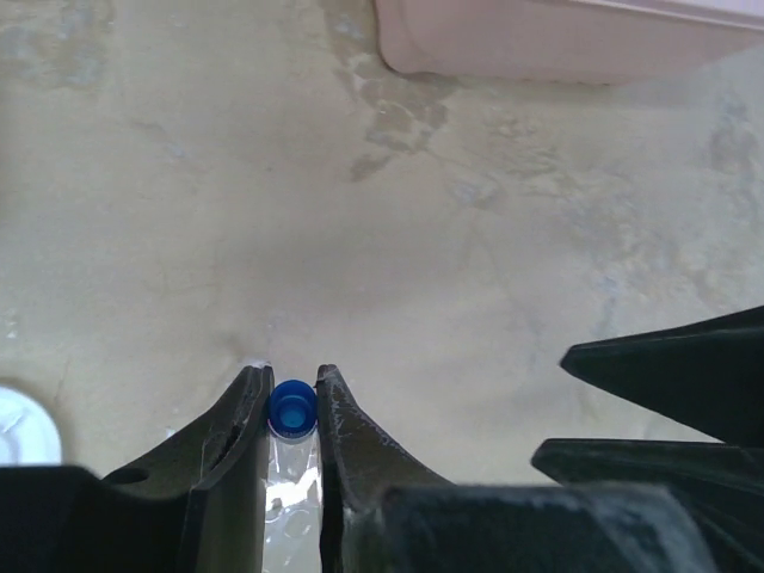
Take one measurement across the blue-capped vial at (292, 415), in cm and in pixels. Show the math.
True size ≈ 1.4 cm
Edge pixels: (292, 380), (292, 439)
Size in the image = 439 - 380 = 59 px
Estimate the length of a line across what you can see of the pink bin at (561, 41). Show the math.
True size ≈ 23.6 cm
Edge pixels: (380, 41), (761, 41)
Size in the image = 761 - 380 = 381 px
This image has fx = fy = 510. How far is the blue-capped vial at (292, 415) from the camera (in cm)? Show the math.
Distance = focal length * true size / size in the image = 510 * 1.4 / 59 = 12.1 cm
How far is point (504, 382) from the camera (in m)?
0.36
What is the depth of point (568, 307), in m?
0.39
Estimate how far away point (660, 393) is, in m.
0.19
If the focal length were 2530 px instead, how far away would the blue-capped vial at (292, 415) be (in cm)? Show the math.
Distance = focal length * true size / size in the image = 2530 * 1.4 / 59 = 60.0 cm
